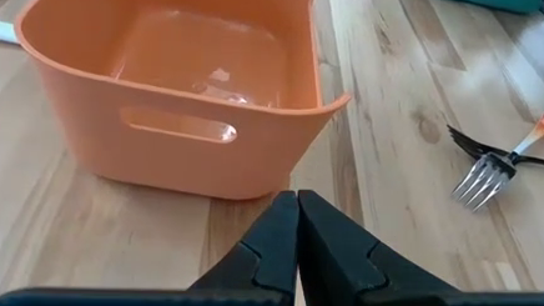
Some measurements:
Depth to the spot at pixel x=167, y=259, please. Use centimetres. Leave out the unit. 19.0
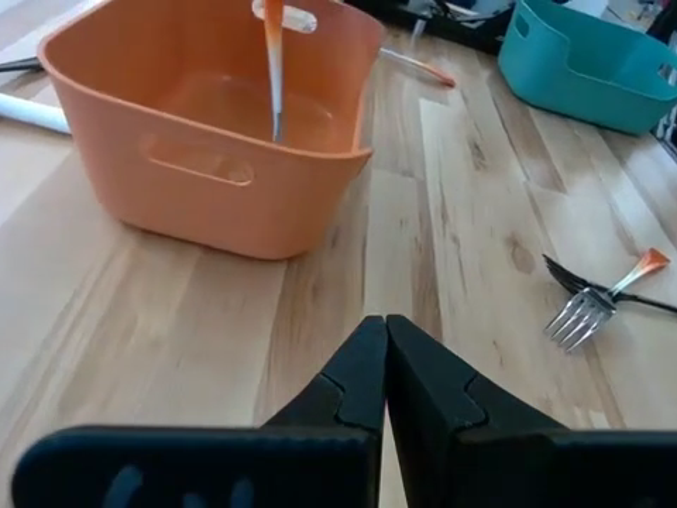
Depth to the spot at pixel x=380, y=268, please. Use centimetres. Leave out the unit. 26.2
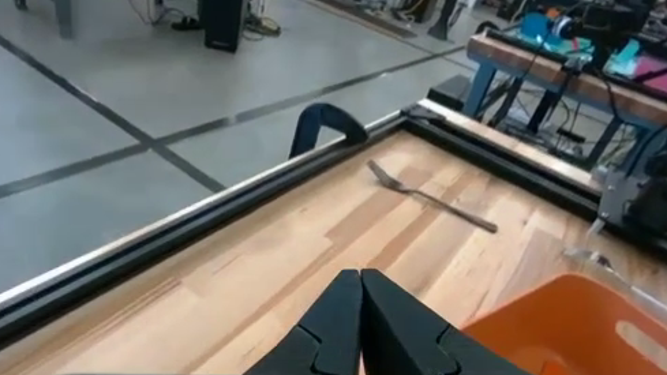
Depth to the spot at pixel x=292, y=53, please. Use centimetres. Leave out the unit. 373.7
